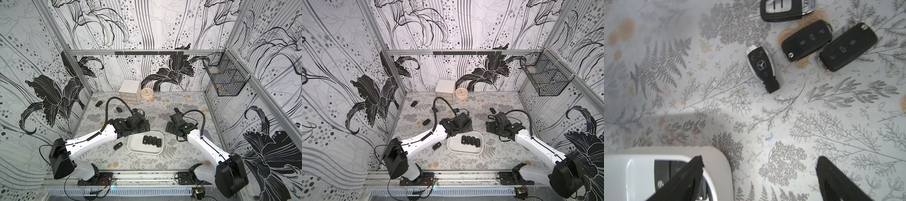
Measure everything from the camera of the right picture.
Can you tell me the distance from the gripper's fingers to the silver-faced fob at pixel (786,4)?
19.2 centimeters
